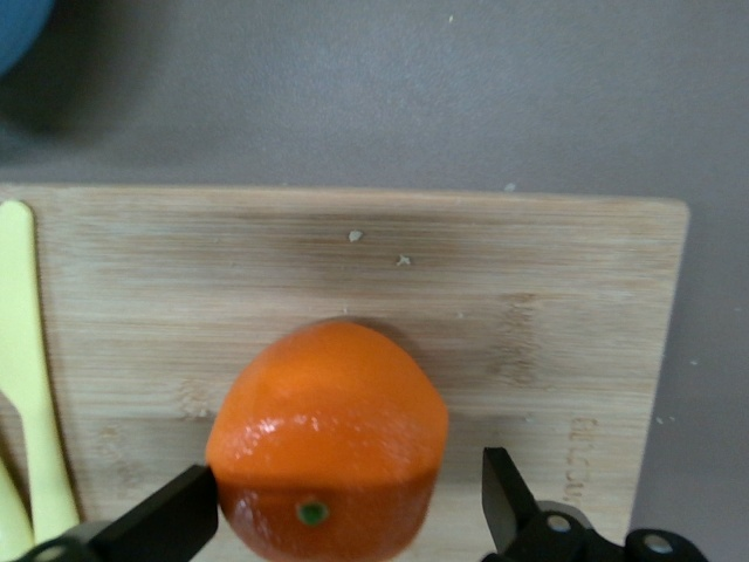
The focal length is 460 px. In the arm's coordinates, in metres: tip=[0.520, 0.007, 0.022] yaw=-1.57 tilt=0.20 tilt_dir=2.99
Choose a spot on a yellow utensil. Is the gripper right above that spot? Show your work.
Yellow utensil: at (27, 364)
Where the gripper would land: (349, 457)
Error right in the picture ≈ -0.122 m
Error up in the picture ≈ 0.032 m
Picture right, in the arm's axes = (cos(yaw), sin(yaw)) = (cos(-1.57), sin(-1.57)) = (0.001, -1.000)
Picture up, in the arm's axes = (-sin(yaw), cos(yaw)) = (1.000, 0.001)
Move = error right * picture right + error up * picture up = -0.122 * (0.001, -1.000) + 0.032 * (1.000, 0.001) = (0.032, 0.122) m
Goal = tip + move = (0.520, 0.007) + (0.032, 0.122) = (0.552, 0.129) m
Length of the move = sqrt(0.032^2 + 0.122^2) = 0.126 m
Lined up (within 0.02 m)? 0.126 >= 0.02, so no
